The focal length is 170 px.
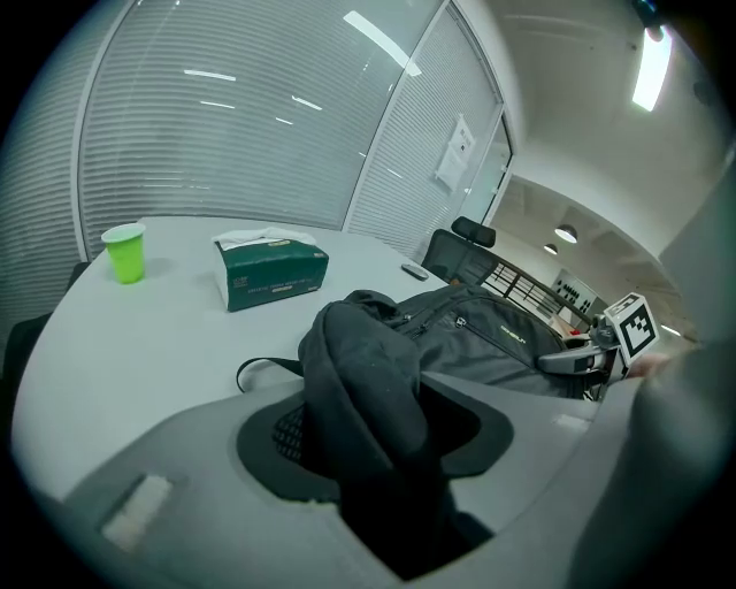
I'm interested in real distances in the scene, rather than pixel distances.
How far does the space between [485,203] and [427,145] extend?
4.926ft

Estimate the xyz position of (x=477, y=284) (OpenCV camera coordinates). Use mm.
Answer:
(729, -46, 1068)

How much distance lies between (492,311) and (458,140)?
125.2cm

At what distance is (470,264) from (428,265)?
303 millimetres

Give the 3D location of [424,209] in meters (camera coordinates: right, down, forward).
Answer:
(0.374, -0.562, 1.101)

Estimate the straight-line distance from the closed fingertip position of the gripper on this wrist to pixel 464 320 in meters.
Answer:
0.207

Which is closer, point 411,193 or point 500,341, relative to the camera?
point 500,341

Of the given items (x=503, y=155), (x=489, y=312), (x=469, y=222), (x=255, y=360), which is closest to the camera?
(x=255, y=360)

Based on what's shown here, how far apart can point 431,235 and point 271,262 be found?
1372 mm

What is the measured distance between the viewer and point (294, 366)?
0.549ft

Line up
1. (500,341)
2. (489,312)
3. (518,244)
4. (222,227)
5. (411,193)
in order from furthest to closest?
(518,244) → (411,193) → (222,227) → (489,312) → (500,341)

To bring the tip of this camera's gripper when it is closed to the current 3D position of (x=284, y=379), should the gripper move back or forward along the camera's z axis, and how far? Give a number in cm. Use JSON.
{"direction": "forward", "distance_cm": 4.3}

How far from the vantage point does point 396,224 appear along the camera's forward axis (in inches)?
40.23

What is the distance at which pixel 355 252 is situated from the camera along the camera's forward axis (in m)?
0.575

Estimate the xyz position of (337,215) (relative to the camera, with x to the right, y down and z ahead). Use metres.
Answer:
(-0.150, -0.347, 0.749)

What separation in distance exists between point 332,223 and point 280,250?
0.604m

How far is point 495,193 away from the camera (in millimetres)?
1801

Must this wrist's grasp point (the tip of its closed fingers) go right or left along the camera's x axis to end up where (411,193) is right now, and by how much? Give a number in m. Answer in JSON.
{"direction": "right", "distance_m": 0.235}

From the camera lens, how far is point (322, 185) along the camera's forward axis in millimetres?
627

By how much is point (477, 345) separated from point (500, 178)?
2.650 meters

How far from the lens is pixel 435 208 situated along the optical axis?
1.166 m

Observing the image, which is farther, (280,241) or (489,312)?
(489,312)

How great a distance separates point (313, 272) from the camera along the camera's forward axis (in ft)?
0.888

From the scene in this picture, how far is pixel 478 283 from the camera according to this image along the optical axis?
1065 millimetres

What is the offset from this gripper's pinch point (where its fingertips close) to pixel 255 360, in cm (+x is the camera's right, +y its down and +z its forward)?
(-12.5, 1.7, 4.2)

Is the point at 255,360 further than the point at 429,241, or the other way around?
the point at 429,241

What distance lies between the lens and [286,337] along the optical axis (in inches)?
7.81
